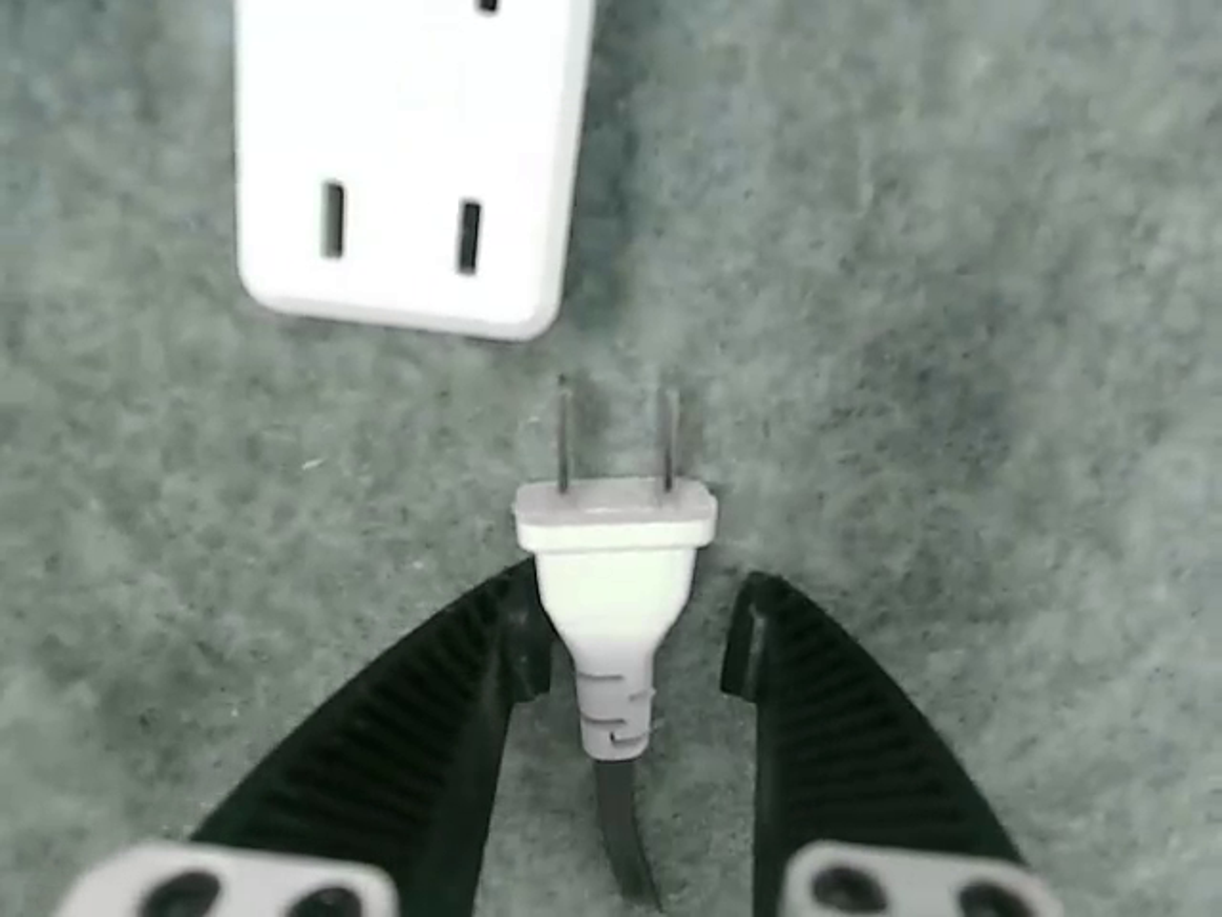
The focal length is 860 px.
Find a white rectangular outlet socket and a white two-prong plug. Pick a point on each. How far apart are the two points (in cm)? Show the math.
White rectangular outlet socket: at (409, 128), depth ≈ 7.8 cm
White two-prong plug: at (613, 543), depth ≈ 10.7 cm
Difference in the image plane ≈ 4.4 cm
Depth difference = 10.7 - 7.8 = 2.9 cm
Total distance = √(difference in the image plane² + depth difference²) = √(4.4² + 2.9²) = 5.3 cm
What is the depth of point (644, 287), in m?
0.102
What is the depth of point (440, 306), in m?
0.084
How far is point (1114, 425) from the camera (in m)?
0.116
